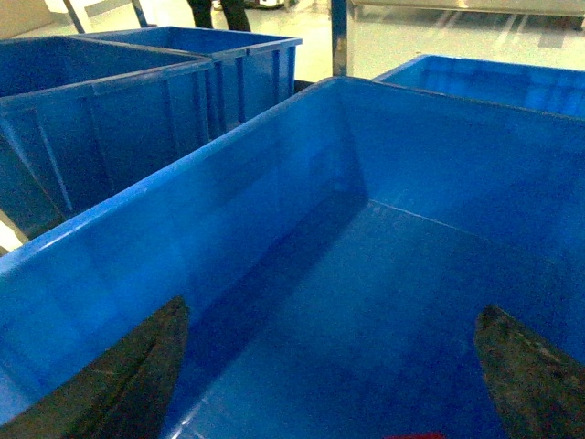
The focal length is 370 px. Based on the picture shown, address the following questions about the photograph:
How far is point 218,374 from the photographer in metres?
0.320

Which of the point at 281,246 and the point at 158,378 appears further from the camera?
the point at 281,246

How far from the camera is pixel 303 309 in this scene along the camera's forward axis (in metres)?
0.377

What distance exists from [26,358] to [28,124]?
13.17 inches

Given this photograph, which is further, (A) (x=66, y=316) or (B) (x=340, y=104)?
(B) (x=340, y=104)

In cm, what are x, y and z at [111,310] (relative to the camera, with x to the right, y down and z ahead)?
(-13.0, 5.7, 25.8)

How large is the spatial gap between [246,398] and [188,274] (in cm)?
11.5

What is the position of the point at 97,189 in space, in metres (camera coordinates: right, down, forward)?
(-0.292, -0.058, 0.539)

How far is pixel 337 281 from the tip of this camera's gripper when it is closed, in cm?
30.8

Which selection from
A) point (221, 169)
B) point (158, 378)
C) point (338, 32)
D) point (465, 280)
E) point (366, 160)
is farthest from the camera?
point (338, 32)

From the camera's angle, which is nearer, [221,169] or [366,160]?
[221,169]

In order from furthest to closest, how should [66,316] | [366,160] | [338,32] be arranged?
[338,32], [366,160], [66,316]

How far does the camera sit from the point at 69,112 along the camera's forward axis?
465mm

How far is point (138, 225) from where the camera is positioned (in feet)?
0.845

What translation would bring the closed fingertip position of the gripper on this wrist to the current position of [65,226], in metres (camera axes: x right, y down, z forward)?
(-0.148, -0.025, 0.120)

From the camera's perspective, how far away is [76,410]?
6.2 cm

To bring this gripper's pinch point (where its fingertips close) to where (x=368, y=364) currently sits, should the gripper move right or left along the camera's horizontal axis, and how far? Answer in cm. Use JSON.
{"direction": "right", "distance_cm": 5.7}

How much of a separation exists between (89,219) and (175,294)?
0.112 meters

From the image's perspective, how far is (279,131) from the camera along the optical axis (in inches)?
14.63

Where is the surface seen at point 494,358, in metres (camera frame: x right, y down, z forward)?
(0.050, 0.032, 0.091)

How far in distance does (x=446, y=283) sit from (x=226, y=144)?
0.273m

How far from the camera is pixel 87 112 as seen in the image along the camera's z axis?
48.6cm

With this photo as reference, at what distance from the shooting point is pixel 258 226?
0.398 metres

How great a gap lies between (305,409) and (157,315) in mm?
249

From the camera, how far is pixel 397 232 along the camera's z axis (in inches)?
18.13

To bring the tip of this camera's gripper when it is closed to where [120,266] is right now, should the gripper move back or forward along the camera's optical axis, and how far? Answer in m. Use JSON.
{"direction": "forward", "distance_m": 0.152}

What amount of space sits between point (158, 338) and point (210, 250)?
0.263 m
